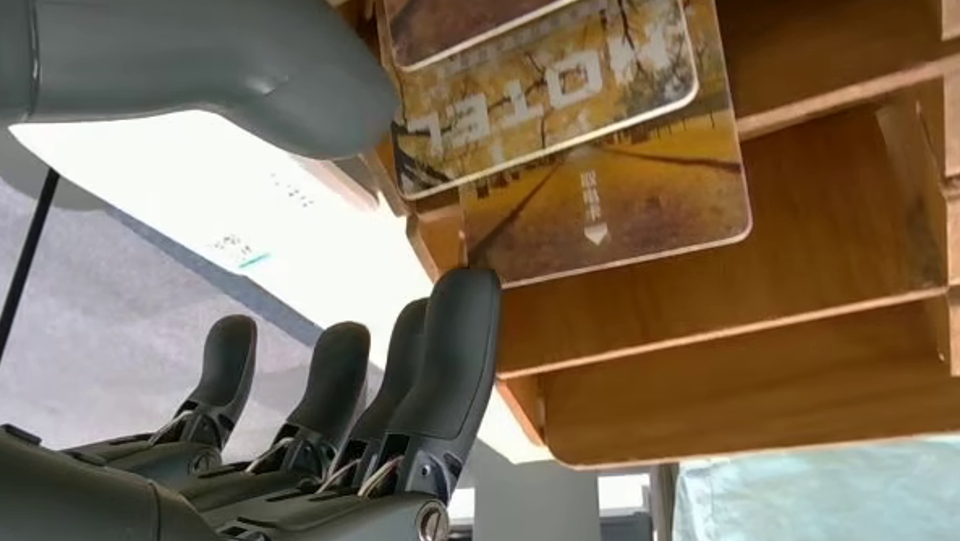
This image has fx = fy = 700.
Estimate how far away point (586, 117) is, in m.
0.122
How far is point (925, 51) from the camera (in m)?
0.113
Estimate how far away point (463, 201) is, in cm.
15.4
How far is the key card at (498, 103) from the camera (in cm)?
12.2
